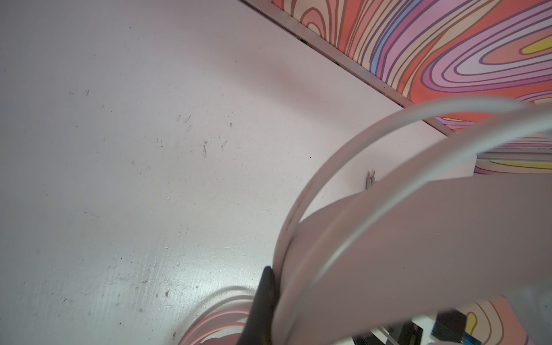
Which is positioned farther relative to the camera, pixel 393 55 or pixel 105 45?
pixel 393 55

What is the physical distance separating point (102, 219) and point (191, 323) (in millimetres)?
191

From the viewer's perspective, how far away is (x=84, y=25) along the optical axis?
216mm

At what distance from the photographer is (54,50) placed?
0.208m

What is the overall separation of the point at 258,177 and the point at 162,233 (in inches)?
6.06

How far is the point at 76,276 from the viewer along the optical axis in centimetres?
23.2

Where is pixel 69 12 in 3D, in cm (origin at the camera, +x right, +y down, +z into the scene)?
(-22.7, -16.1, 21.1)

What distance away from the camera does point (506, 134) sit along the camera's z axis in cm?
5.5

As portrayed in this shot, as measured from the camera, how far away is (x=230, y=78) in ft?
0.936

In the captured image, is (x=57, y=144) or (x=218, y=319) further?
(x=218, y=319)

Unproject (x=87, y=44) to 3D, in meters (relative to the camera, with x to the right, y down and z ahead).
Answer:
(-0.216, -0.133, 0.218)

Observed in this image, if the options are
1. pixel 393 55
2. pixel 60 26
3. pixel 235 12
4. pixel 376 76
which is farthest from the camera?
pixel 376 76

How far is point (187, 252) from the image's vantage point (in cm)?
28.2

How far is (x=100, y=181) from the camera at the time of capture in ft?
0.766

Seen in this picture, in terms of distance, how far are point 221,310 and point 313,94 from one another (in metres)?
0.374

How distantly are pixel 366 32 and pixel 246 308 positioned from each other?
487 mm

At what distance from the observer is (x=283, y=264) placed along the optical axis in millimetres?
85
